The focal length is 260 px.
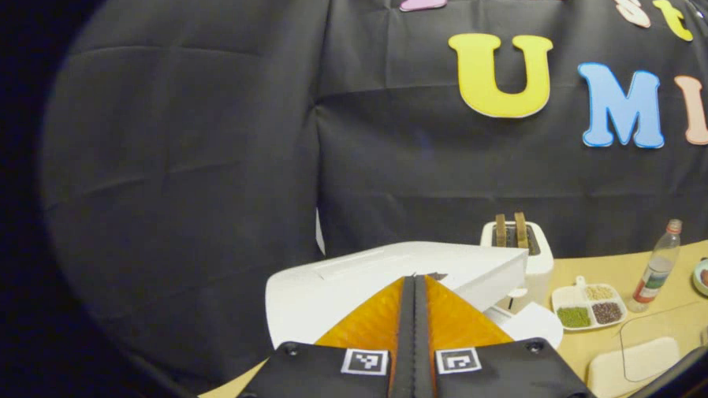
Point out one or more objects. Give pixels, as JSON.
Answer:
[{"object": "light wooden table", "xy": [618, 269]}]

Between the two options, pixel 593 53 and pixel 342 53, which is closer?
pixel 593 53

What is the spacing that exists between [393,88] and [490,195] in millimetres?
530

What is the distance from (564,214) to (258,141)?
106.7 cm

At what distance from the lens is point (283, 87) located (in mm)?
863

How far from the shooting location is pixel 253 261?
0.855 m

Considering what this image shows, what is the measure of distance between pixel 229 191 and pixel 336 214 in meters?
0.428

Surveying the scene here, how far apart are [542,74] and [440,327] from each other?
845mm

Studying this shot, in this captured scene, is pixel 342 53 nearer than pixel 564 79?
No

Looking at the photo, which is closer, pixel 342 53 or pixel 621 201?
pixel 621 201

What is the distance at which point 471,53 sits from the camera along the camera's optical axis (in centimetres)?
62.0

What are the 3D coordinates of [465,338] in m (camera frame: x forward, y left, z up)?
(0.080, -0.040, -0.066)

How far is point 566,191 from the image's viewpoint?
0.574m

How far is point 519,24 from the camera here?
0.506 meters

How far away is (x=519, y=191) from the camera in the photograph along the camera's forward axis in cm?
65.6

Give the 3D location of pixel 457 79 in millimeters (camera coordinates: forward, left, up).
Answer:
(672, -319, 433)

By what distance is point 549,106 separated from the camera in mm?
544

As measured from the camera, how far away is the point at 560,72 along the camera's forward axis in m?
0.490
